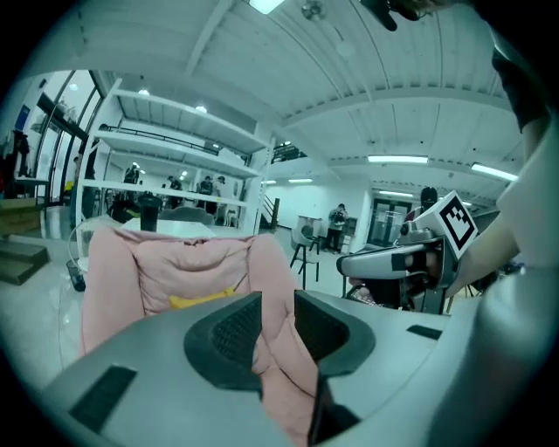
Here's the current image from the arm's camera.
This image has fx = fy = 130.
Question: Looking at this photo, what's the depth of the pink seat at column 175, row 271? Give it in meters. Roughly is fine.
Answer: 0.3 m from the camera.

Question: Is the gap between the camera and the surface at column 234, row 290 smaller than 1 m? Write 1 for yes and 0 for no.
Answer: 1

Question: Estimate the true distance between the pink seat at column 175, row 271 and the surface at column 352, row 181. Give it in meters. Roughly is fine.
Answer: Around 5.2 m, point to point.

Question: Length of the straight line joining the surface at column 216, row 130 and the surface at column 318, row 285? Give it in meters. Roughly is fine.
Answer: About 2.7 m apart.

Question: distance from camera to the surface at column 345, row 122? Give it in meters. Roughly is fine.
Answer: Approximately 2.0 m.

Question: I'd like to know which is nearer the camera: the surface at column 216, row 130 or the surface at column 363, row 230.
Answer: That's the surface at column 216, row 130.

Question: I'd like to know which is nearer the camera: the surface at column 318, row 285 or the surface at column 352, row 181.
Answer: The surface at column 318, row 285, it seems.

